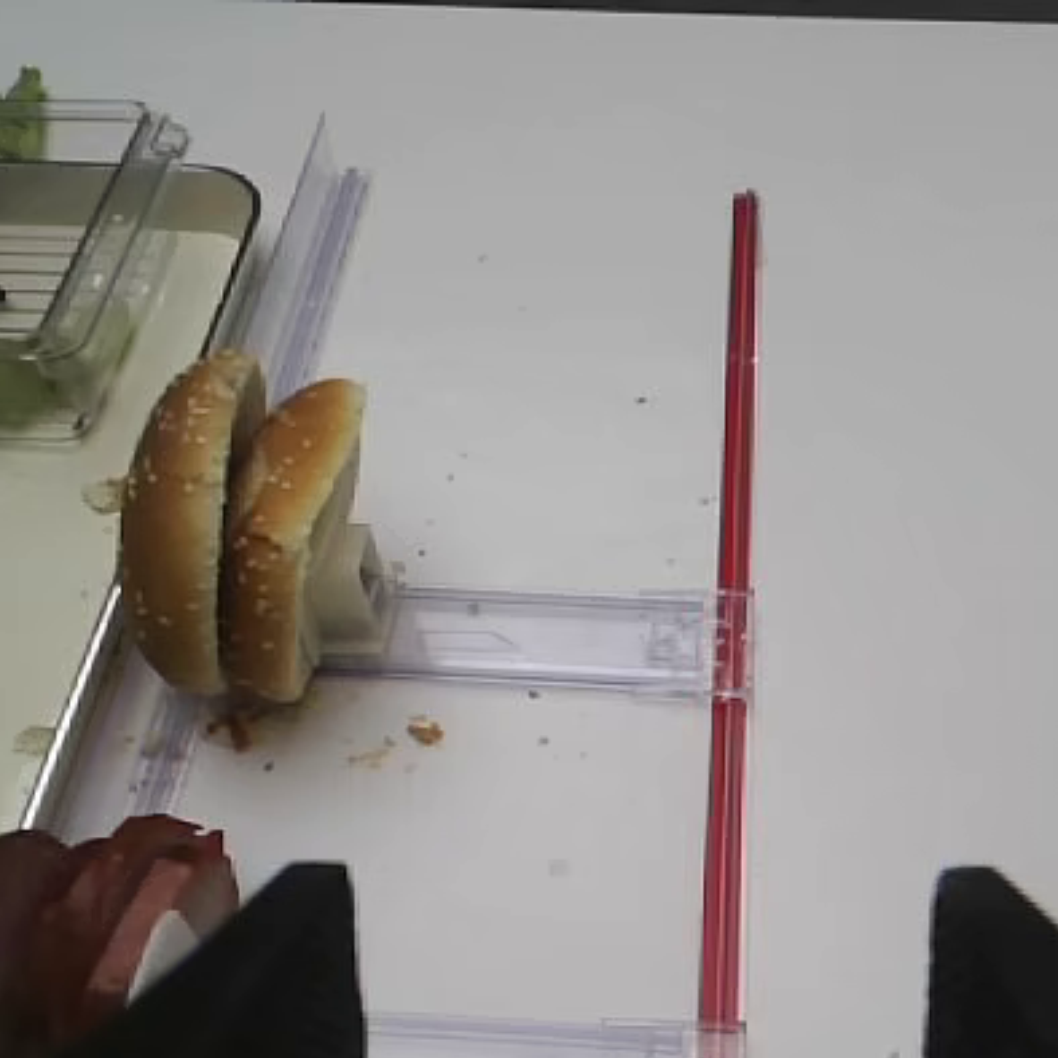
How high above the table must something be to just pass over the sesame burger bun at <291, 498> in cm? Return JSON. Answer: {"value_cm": 8.5}
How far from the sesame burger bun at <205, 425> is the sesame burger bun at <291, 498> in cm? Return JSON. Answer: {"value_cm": 2.7}
